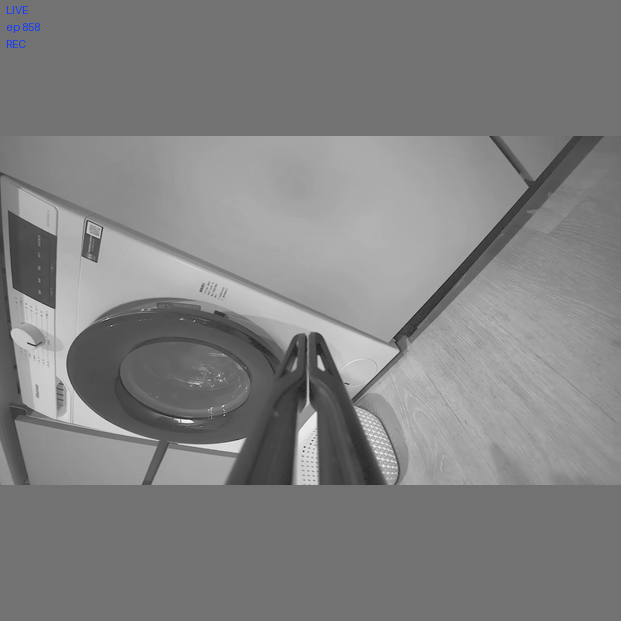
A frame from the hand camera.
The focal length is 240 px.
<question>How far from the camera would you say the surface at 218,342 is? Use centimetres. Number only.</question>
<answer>46.2</answer>
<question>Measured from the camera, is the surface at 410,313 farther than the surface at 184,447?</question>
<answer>no</answer>
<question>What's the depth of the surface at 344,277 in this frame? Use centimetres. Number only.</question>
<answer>45.8</answer>
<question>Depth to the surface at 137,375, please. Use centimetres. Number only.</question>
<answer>55.2</answer>
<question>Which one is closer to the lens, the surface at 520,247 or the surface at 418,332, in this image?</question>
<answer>surface at 520,247</answer>
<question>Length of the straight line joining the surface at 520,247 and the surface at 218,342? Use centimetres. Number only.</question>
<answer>64.8</answer>
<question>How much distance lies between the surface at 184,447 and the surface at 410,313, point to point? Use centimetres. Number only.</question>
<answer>76.8</answer>
